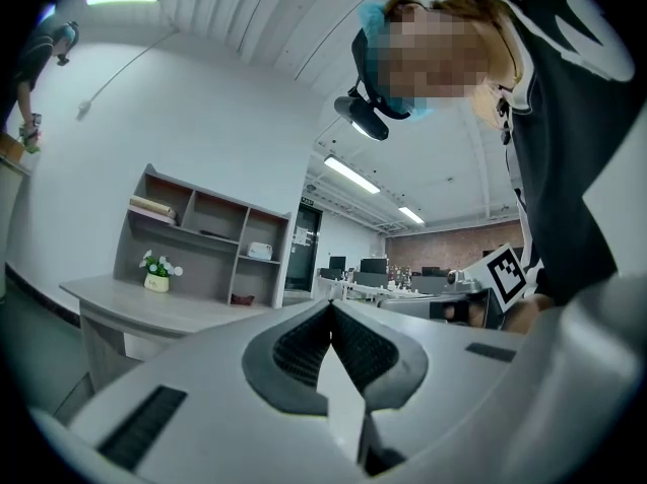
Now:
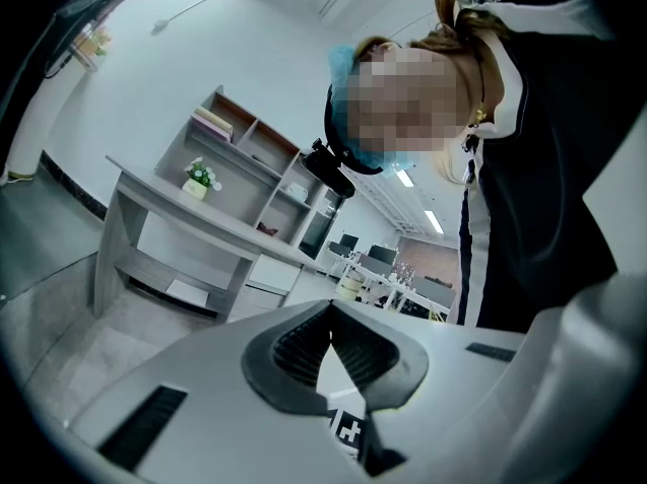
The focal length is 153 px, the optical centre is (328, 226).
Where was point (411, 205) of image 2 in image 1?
[384, 207]
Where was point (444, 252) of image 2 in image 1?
[431, 238]
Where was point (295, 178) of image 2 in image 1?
[253, 236]
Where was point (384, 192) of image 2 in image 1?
[354, 203]
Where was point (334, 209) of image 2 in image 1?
[313, 233]
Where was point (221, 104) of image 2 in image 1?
[156, 182]
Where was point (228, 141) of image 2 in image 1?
[171, 224]
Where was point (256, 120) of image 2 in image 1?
[193, 191]
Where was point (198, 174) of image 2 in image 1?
[153, 268]
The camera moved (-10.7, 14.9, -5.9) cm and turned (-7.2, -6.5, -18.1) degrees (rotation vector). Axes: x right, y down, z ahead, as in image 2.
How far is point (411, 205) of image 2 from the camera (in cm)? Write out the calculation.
Same point in image 1: (384, 207)
Lens distortion: too large to triangulate
Depth by eye ≈ 399.7 cm
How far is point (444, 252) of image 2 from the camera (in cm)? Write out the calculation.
Same point in image 1: (431, 238)
Lens distortion: too large to triangulate
Depth by eye ≈ 435.1 cm
